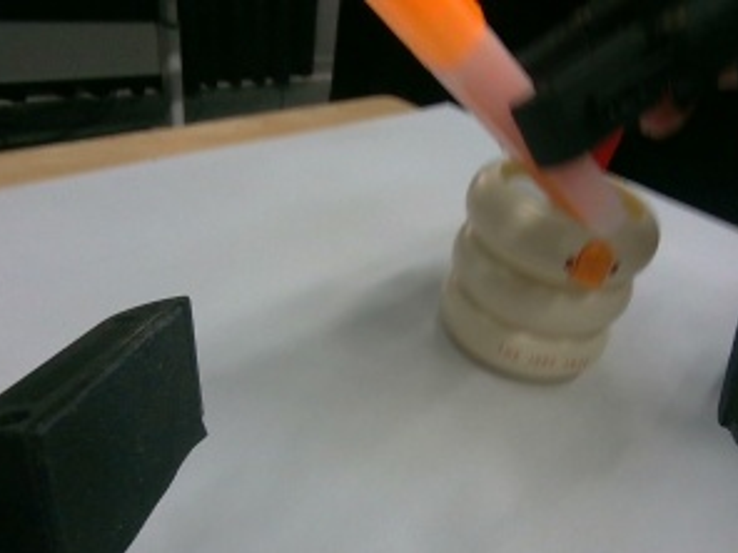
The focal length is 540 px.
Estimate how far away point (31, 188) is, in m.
0.367
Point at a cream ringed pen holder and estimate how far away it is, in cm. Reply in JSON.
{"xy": [524, 317], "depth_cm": 27.7}
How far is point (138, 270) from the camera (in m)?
0.318
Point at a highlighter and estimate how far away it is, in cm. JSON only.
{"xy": [440, 28], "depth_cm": 14.1}
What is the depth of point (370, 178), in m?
0.484
